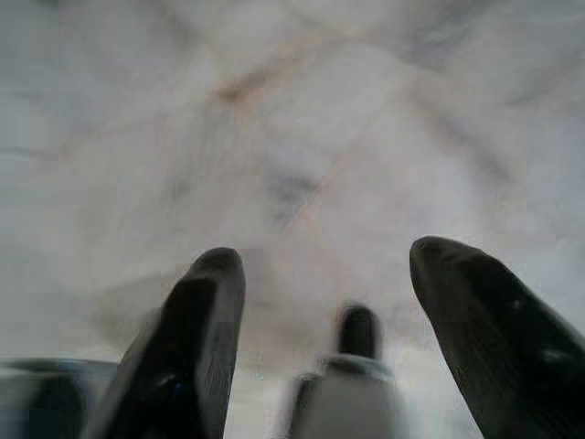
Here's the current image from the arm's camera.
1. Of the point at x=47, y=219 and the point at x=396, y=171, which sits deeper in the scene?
It's the point at x=47, y=219.
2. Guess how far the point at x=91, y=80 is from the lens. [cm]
83.9cm, roughly.
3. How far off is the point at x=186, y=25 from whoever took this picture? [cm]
It's about 83.6cm away.
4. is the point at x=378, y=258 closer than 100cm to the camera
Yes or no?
Yes.
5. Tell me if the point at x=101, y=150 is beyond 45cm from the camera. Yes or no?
Yes.
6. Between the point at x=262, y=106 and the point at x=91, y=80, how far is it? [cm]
~41.3cm
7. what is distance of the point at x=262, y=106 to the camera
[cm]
Close to 76.3cm.
